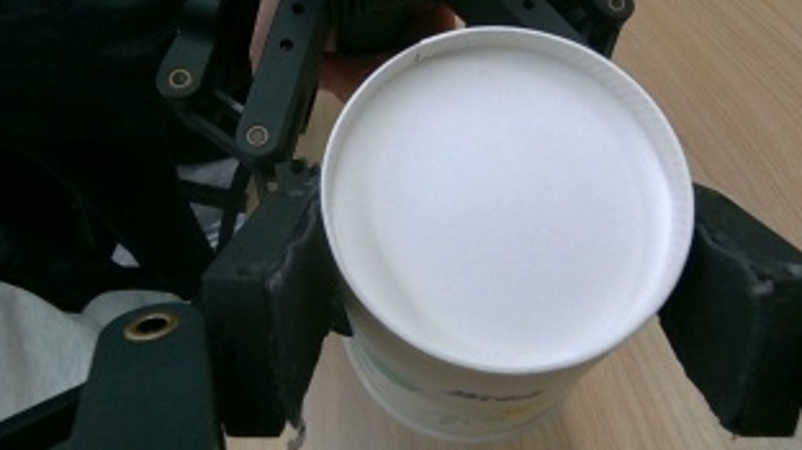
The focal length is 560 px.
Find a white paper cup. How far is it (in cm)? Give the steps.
Location: (510, 196)
Edge pixels: (363, 88), (609, 351)
Size in pixels = √((609 − 363)² + (351 − 88)²) = 360 px
Physical size ≈ 5.3 cm
Depth = focal length × physical size / size in pixels = 560 × 5.3 / 360 = 8.2 cm
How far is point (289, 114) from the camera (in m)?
0.132
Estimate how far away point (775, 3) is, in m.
0.328
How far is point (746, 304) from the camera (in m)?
0.072
